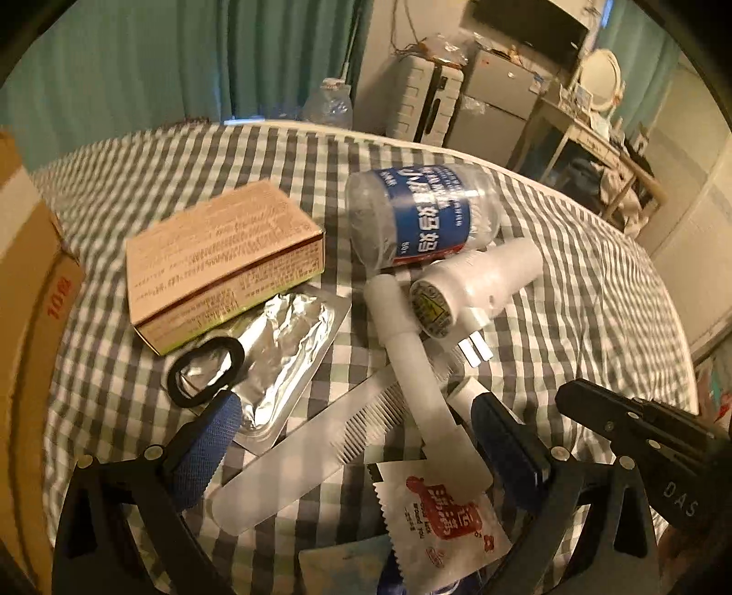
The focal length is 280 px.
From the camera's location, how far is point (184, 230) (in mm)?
131

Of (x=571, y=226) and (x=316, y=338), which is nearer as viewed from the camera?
(x=316, y=338)

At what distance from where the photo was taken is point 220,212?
0.140m

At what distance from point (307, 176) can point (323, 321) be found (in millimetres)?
131

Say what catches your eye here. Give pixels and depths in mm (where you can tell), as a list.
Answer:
- clear comb (320, 439)
- white hair dryer (476, 283): 125 mm
- brown carton (28, 320)
- crumpled foil pack (283, 356): 134 mm
- toppled blue-labelled jar (412, 216): 136 mm
- cardboard box (219, 261): 119 mm

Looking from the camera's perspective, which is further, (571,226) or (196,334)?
(571,226)

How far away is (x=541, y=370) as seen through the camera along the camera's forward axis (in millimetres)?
155

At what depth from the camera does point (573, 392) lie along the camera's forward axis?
0.361ft

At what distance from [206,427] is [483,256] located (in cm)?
14.9

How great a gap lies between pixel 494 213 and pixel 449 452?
13.9cm

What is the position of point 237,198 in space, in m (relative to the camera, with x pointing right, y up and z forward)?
(-0.070, 0.069, 0.149)

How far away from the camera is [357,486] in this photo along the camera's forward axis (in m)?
0.110

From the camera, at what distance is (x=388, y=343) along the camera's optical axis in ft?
0.453

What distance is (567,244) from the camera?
0.199 metres

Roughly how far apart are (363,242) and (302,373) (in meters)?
0.079

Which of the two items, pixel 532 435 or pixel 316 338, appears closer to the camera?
pixel 532 435

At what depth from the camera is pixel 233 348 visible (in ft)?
0.418

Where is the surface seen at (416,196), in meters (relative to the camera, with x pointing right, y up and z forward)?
(0.032, 0.061, 0.135)
